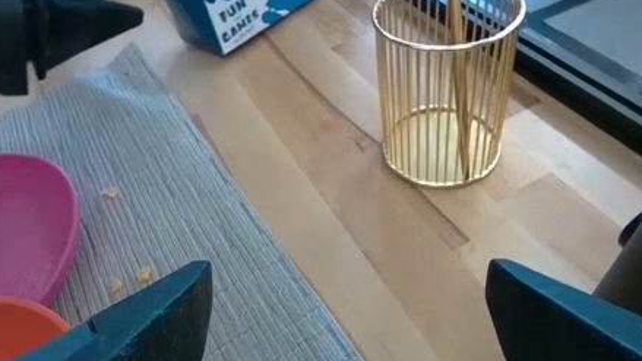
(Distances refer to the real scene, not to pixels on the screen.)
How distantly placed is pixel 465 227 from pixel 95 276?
229 mm

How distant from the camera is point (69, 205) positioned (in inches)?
12.34

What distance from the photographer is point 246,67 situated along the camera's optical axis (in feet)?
1.43

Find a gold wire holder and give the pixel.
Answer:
[451, 84]

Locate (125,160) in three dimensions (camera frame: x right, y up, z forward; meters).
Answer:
(-0.151, 0.016, 0.373)

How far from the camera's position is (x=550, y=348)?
86 mm

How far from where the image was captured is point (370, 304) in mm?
259

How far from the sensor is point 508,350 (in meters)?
0.10

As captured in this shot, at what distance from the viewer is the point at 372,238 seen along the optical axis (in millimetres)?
289

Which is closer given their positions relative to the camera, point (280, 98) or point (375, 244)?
point (375, 244)

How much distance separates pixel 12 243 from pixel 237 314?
17.7 cm

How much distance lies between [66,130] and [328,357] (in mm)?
306

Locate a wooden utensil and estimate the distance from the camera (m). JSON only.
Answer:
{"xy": [454, 32], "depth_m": 0.281}

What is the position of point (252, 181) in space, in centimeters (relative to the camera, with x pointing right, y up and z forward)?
(-4.7, -0.1, 33.7)

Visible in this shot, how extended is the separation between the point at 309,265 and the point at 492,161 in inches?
5.23

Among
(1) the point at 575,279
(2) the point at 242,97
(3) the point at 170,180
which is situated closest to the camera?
(1) the point at 575,279

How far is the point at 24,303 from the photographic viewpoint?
203 mm

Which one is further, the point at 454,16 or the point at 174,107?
the point at 174,107

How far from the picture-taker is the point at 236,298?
27.4 centimetres
